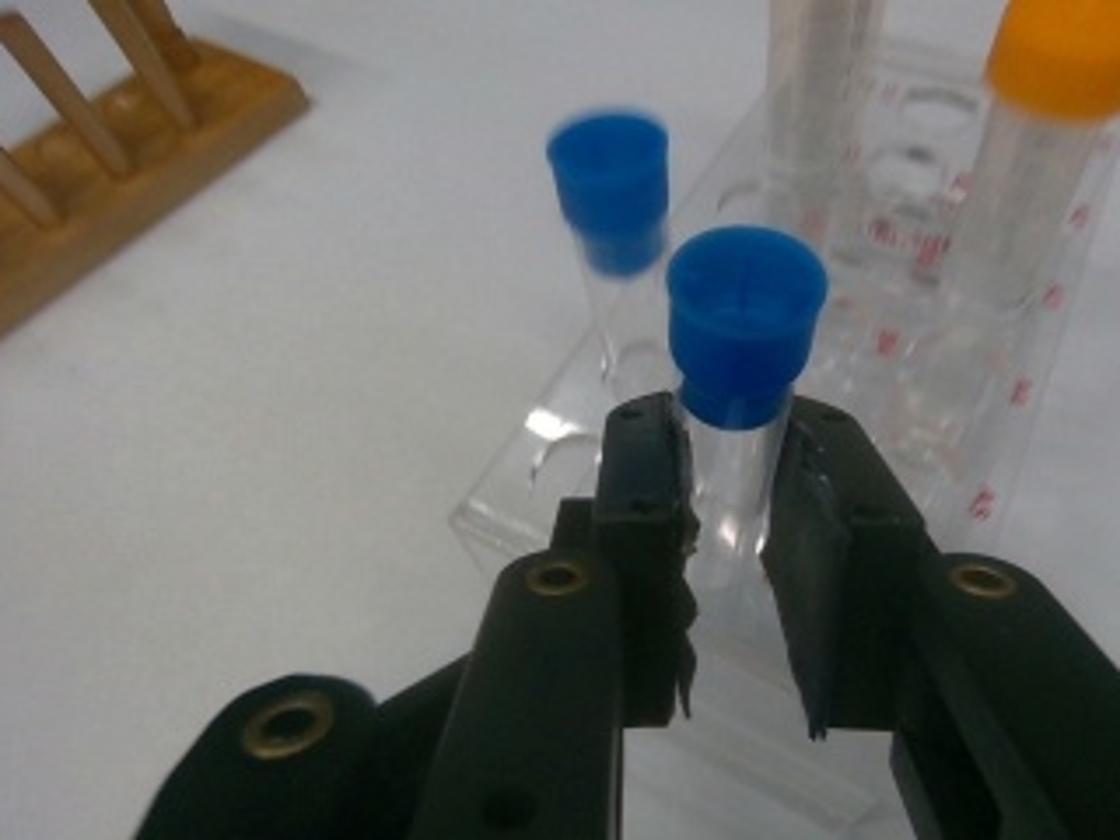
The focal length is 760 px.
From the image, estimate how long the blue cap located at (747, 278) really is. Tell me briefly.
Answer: Physically, the blue cap located at (747, 278) is about 1.8 centimetres in length.
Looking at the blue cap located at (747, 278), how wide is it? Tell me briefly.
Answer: The blue cap located at (747, 278) is roughly 1.2 centimetres across.
